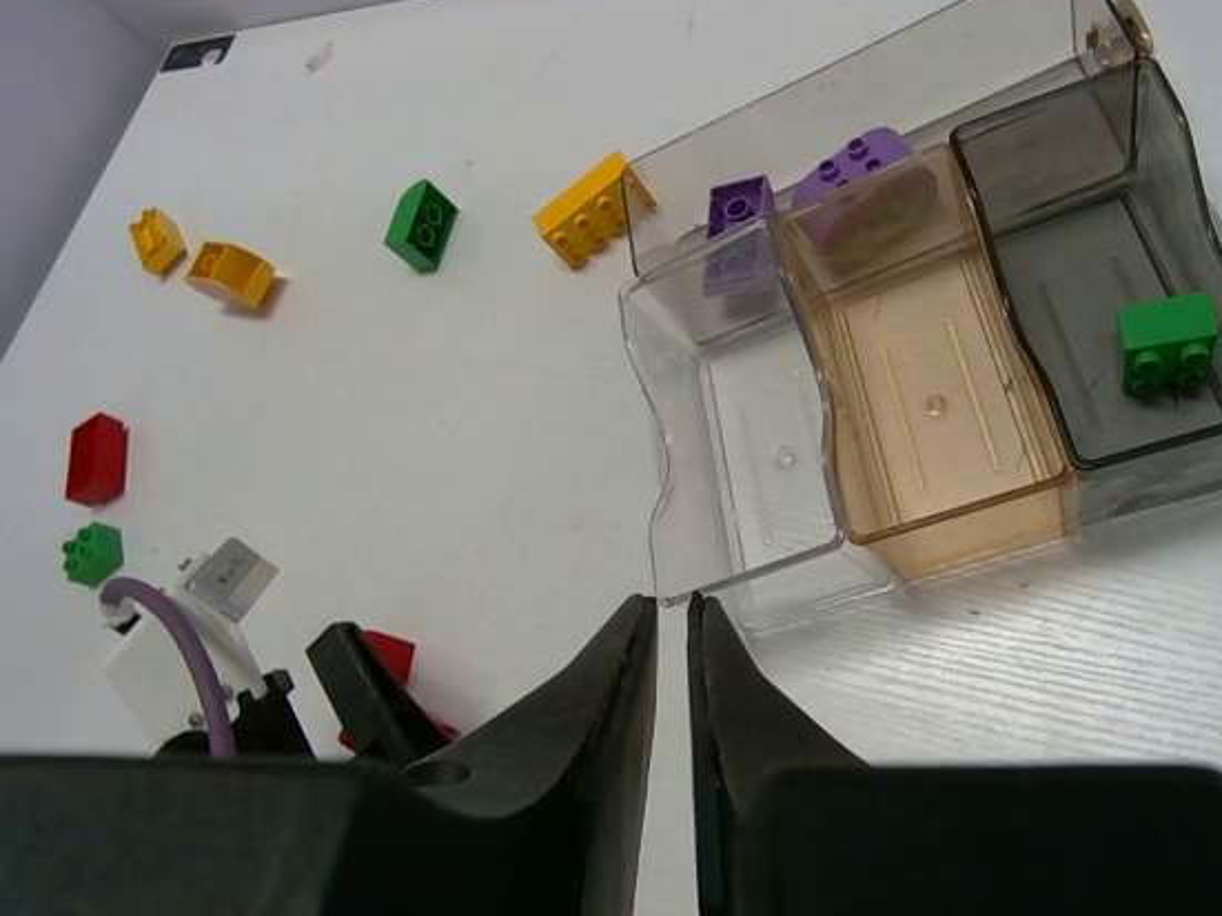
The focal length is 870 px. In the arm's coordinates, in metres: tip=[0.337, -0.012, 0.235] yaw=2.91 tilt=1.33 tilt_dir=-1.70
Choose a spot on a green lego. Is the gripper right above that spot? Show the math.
Green lego: pixel (1165, 336)
Spot straight below the gripper: (926, 782)
Gap right in the picture ~ 0.111 m
Gap up in the picture ~ 0.148 m
Picture right, in the arm's axes = (cos(yaw), sin(yaw)) = (cos(2.91), sin(2.91)) = (-0.973, 0.230)
Picture up, in the arm's axes = (-sin(yaw), cos(yaw)) = (-0.230, -0.973)
Move = gap right * picture right + gap up * picture up = 0.111 * (-0.973, 0.230) + 0.148 * (-0.230, -0.973) = (-0.142, -0.118) m
Goal = tip + move = (0.337, -0.012) + (-0.142, -0.118) = (0.195, -0.130) m
Length of the move = sqrt((-0.142)**2 + (-0.118)**2) = 0.185 m
Lined up (within 0.02 m)? 0.185 >= 0.02, so no
